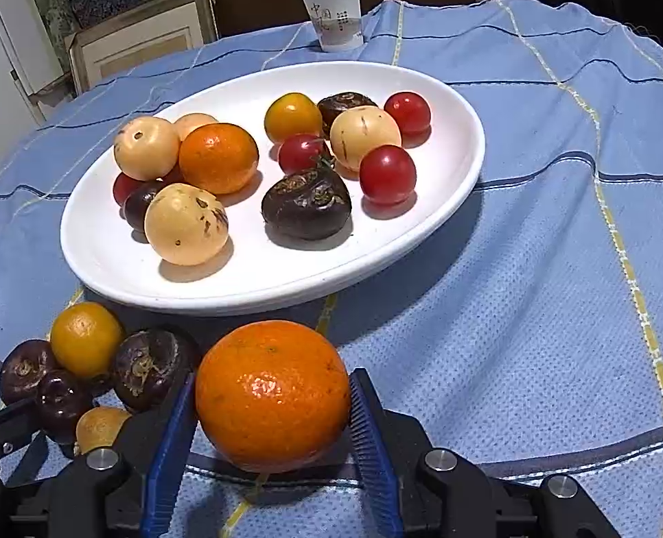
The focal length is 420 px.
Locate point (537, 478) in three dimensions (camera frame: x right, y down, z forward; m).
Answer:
(0.070, 0.068, 0.116)

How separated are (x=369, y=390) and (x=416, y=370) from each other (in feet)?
0.163

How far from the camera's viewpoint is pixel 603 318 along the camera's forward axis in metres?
0.153

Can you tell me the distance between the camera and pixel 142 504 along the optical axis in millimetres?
62

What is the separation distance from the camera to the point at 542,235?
0.600 feet

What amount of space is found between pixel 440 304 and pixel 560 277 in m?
0.059

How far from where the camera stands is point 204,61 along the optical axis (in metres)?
0.545

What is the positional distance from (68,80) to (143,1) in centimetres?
45.3

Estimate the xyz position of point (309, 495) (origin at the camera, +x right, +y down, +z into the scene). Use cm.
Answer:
(-0.5, 7.5, 12.6)

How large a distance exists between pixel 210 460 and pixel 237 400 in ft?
0.191

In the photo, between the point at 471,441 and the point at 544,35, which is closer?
the point at 471,441

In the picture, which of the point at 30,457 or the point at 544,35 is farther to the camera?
the point at 544,35

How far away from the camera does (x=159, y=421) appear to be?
0.290ft

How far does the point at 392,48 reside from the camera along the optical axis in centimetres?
43.7

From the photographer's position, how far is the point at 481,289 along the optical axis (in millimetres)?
171

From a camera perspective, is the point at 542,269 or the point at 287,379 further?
the point at 542,269

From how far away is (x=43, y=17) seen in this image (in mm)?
1149
